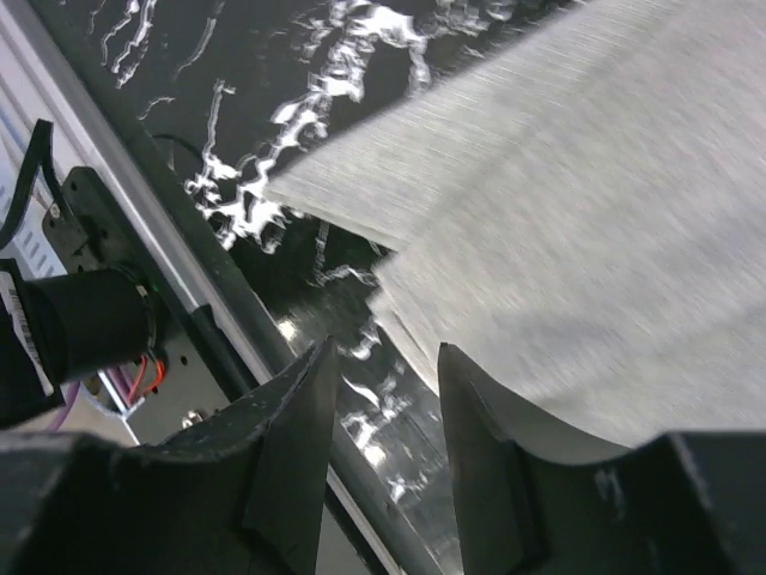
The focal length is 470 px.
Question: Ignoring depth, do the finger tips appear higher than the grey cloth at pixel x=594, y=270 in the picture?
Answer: no

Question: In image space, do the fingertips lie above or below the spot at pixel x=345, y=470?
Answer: above

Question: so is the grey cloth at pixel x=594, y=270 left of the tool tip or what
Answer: no

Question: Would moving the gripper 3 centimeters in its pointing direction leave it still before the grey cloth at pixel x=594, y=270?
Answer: yes

